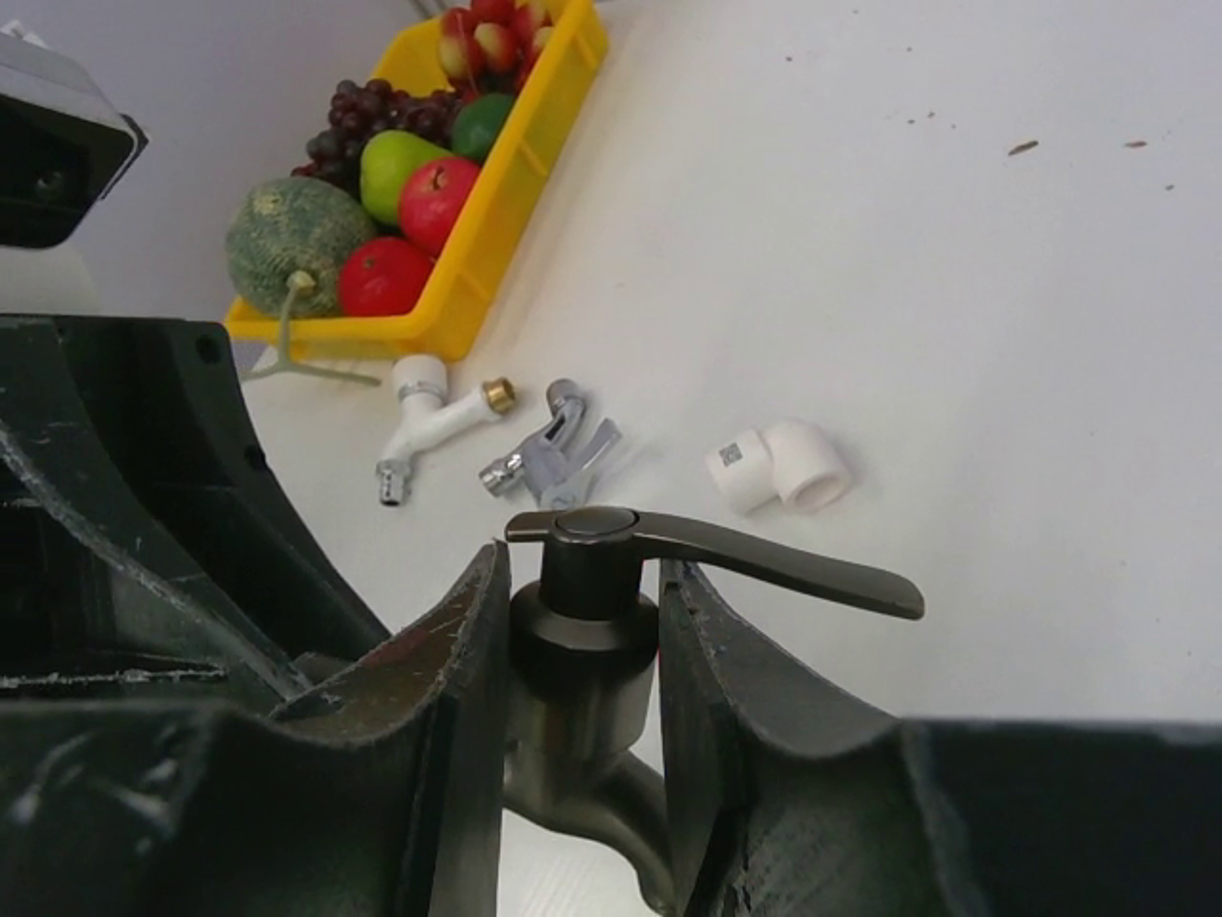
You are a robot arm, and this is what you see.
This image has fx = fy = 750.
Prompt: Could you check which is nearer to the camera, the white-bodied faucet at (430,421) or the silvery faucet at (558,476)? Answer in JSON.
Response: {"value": "silvery faucet"}

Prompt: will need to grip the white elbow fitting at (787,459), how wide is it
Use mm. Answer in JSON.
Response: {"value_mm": 55}

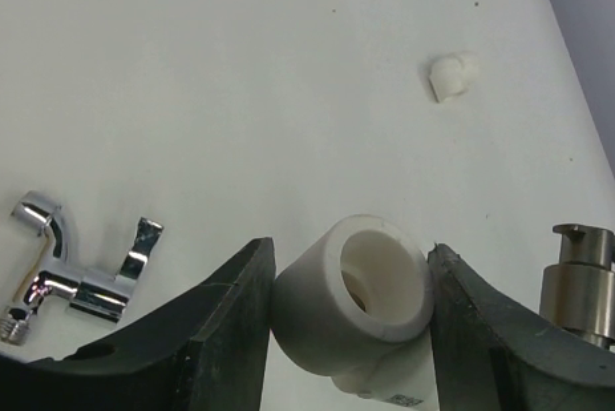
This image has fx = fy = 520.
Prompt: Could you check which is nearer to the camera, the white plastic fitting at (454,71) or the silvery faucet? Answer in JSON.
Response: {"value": "silvery faucet"}

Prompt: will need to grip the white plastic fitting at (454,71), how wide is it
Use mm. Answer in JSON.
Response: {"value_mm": 60}

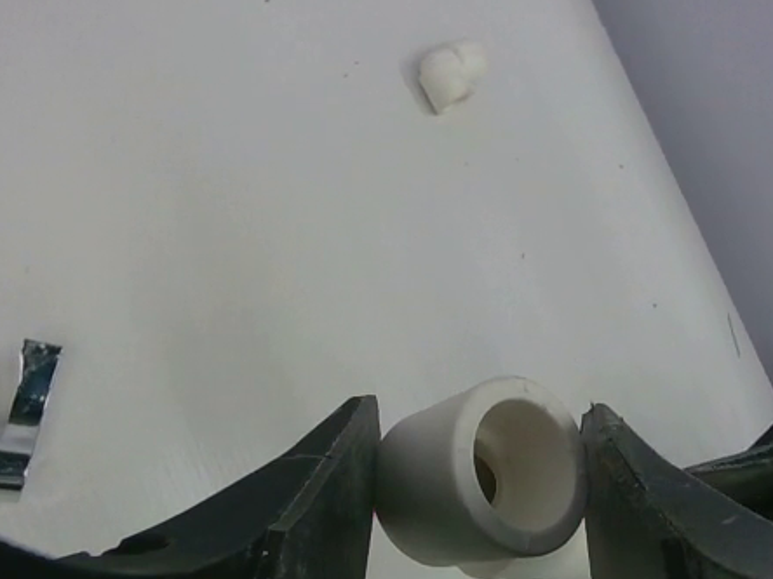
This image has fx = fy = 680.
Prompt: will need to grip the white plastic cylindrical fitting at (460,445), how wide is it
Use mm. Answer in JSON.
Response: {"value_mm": 40}

